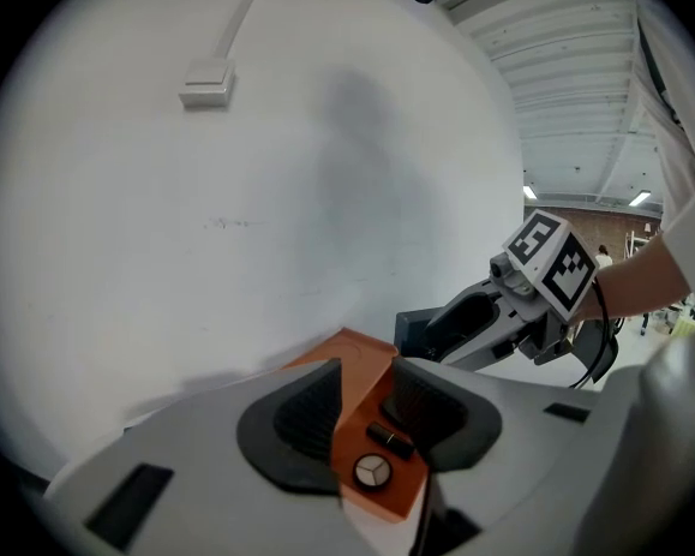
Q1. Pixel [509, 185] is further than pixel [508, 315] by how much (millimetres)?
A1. From the camera, pixel [509, 185] is more distant than pixel [508, 315] by 697 millimetres.

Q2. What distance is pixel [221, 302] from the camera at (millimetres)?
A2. As far as I can tell, pixel [221, 302] is 306 millimetres from the camera.

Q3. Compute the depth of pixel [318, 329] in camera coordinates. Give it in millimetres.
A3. The distance between the lens and pixel [318, 329] is 414 millimetres.

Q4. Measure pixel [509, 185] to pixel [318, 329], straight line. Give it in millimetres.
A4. Going straight from pixel [509, 185] to pixel [318, 329] covers 1387 millimetres.

